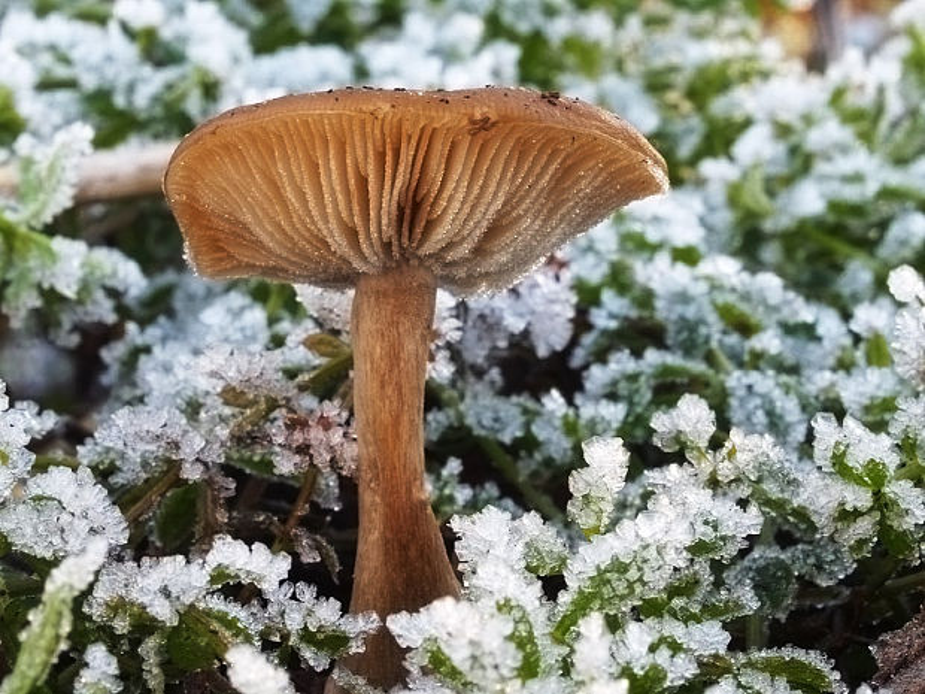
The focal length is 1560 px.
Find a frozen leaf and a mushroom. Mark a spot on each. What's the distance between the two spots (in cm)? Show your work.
Frozen leaf: pixel (597, 484), depth ≈ 13.1 cm
Mushroom: pixel (397, 257), depth ≈ 13.9 cm
Gap in the image plane ≈ 2.6 cm
Depth gap = 13.9 - 13.1 = 0.8 cm
Distance = √(gap in the image plane² + depth gap²) = √(2.6² + 0.8²) = 2.7 cm
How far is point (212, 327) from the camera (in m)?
0.18
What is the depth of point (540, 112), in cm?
12.3
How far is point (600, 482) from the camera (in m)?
0.13
